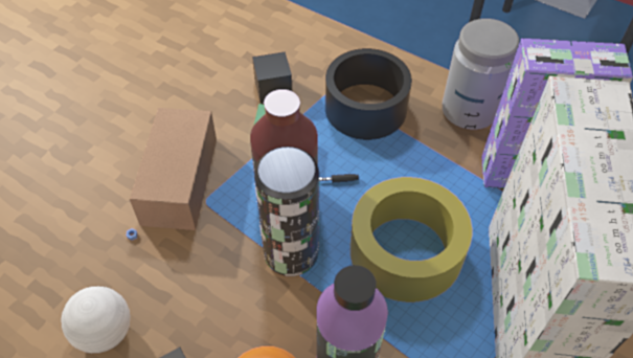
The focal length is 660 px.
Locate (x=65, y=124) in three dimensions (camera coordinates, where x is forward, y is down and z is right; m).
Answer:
(0.740, -0.061, -0.281)

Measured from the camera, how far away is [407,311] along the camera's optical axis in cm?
60.1

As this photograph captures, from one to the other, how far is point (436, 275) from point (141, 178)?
29.3 centimetres

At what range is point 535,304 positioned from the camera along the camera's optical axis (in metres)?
0.471

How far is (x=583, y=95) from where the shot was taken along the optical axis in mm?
478

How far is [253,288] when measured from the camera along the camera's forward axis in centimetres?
61.6

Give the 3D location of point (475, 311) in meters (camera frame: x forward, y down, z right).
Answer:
(0.601, 0.121, 0.146)

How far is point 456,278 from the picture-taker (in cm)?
62.1

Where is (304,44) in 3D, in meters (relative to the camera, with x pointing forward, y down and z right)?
(0.819, -0.165, -0.014)

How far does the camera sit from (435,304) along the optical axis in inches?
23.85

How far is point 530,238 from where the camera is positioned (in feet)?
1.636

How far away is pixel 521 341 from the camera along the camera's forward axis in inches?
19.56

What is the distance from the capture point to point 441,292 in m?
0.608
